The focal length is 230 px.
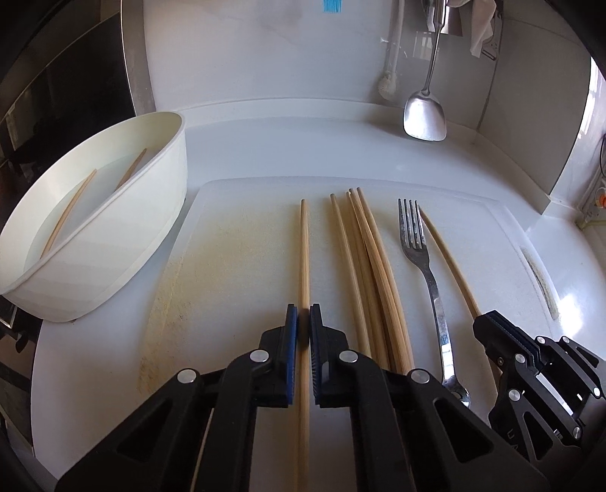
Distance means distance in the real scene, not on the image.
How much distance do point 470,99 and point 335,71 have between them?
336mm

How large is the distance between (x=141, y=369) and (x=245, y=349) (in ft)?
0.236

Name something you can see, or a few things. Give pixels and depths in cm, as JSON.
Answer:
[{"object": "oval bin", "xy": [166, 189], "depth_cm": 15.4}, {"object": "lone chopstick", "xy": [305, 249], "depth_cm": 16.3}, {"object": "white cutting board", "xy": [234, 234], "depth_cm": 17.6}]

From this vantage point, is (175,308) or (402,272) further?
(402,272)

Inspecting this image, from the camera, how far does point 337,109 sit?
38.7 centimetres

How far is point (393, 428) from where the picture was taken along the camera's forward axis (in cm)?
4.1

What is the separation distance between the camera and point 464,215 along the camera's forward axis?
0.676ft

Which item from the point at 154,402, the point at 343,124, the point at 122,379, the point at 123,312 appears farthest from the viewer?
the point at 343,124

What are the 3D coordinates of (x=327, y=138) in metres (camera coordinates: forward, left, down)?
(0.322, -0.038, -0.174)

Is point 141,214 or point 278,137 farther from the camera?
point 278,137

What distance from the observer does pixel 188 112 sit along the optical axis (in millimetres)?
357

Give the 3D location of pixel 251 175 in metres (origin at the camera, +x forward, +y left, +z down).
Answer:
(0.241, 0.056, -0.085)

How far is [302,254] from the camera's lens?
161 mm

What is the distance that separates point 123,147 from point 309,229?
1.035ft

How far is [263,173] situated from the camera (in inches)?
9.62

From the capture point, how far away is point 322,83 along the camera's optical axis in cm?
35.4

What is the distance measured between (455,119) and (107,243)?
2.110ft

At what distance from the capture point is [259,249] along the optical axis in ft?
0.548
